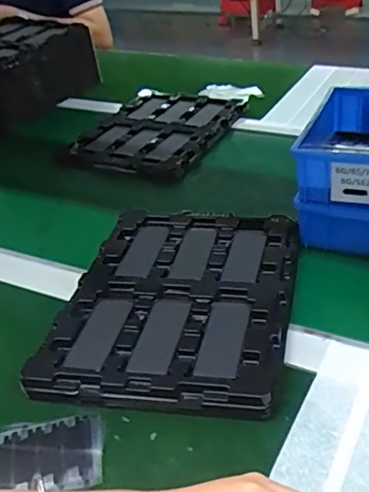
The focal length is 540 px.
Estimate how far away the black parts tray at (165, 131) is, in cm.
94.7
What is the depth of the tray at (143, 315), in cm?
55.0
